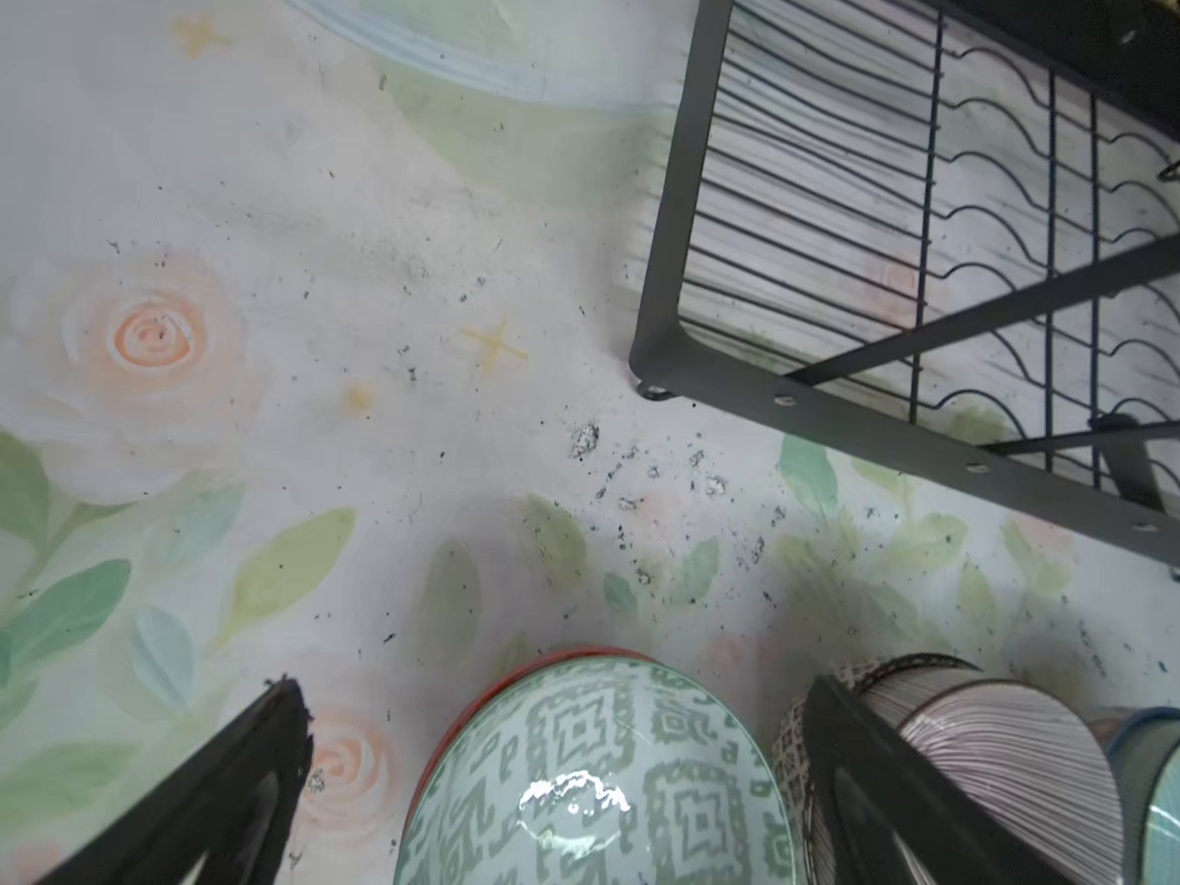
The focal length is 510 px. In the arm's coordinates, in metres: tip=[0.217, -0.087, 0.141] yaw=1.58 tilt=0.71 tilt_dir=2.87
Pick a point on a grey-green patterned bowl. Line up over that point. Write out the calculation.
Grey-green patterned bowl: at (603, 780)
Spot straight below the gripper: (482, 614)
Offset right in the image: about 0.045 m
Offset up in the image: about -0.053 m
Image right, in the arm's axes = (cos(yaw), sin(yaw)) = (cos(1.58), sin(1.58)) = (-0.009, 1.000)
Image up, in the arm's axes = (-sin(yaw), cos(yaw)) = (-1.000, -0.009)
Move = offset right * image right + offset up * image up = 0.045 * (-0.009, 1.000) + (-0.053) * (-1.000, -0.009) = (0.053, 0.045) m
Goal = tip + move = (0.217, -0.087) + (0.053, 0.045) = (0.270, -0.042) m
Distance to move = sqrt(0.053^2 + 0.045^2) = 0.070 m
Lined up already (within 0.02 m)? 0.070 >= 0.02, so no
